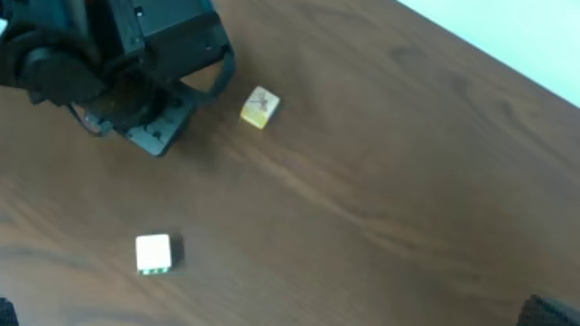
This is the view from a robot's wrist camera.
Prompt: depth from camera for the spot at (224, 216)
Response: Roughly 536 mm from the viewpoint.

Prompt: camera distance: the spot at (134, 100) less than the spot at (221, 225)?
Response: yes

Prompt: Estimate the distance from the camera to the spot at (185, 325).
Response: Maybe 483 mm.

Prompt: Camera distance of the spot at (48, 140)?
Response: Roughly 514 mm.

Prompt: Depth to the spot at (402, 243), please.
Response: It's 584 mm away.

